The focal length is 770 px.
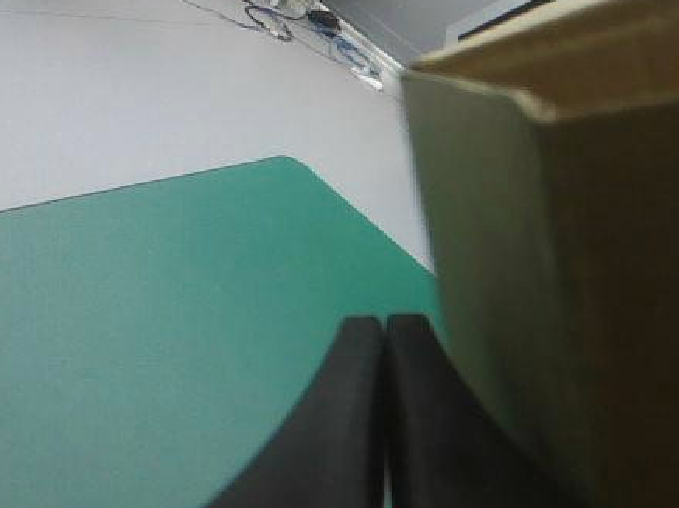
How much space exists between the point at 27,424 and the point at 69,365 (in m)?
0.058

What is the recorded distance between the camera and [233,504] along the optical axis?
0.074 metres

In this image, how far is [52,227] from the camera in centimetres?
63.3

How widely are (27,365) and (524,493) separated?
49.1 centimetres

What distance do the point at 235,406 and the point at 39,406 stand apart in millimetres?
137

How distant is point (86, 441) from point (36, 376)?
5.6cm

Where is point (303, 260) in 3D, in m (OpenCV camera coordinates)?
(-0.036, 0.006, 0.795)

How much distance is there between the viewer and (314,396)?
3.70 inches

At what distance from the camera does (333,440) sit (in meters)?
0.084

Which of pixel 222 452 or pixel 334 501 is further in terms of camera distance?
pixel 222 452

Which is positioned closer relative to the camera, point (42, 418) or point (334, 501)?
point (334, 501)

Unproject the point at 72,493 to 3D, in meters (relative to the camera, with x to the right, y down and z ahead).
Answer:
(-0.148, 0.132, 0.459)

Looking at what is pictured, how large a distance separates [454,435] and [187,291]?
58.9 cm

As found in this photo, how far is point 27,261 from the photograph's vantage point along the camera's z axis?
0.588m

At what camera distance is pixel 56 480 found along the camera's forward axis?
0.460m

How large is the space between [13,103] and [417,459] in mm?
779

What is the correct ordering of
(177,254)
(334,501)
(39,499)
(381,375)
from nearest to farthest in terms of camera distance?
(334,501) < (381,375) < (39,499) < (177,254)

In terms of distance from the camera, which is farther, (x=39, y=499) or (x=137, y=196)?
(x=137, y=196)

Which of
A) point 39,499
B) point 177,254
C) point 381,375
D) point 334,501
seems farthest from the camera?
point 177,254

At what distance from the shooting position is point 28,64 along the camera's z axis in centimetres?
85.1

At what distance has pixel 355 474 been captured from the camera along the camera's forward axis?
0.078 m

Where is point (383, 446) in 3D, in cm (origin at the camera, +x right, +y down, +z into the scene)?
(0.6, 2.5, 10.5)

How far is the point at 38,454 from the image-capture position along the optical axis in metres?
0.467
